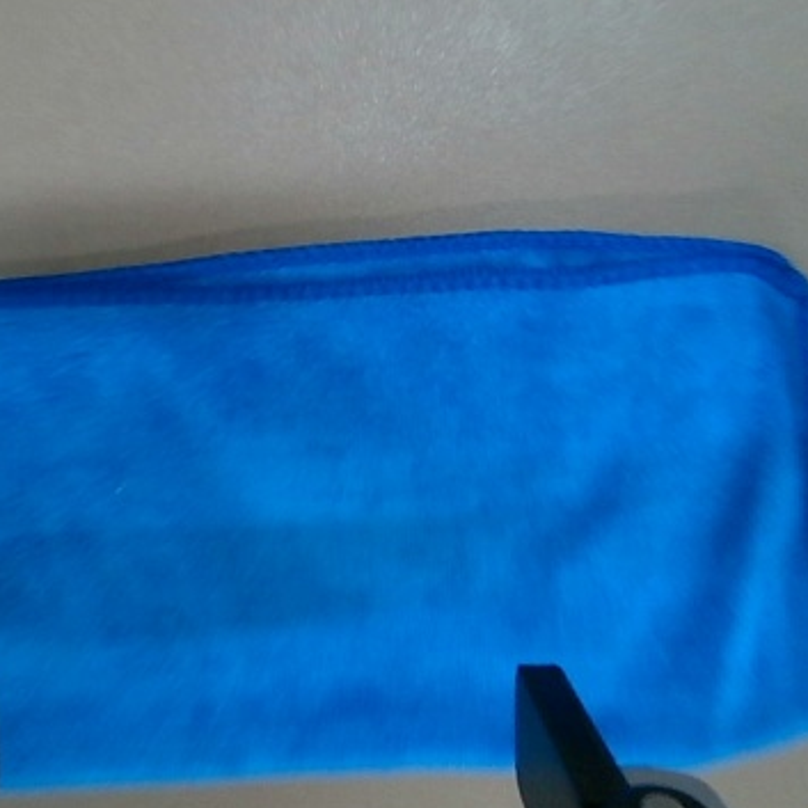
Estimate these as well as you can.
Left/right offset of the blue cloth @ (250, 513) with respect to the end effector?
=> 6 mm left.
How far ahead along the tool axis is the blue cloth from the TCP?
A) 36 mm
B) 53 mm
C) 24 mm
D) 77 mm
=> D
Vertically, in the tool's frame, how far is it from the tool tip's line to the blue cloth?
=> 10 mm up.
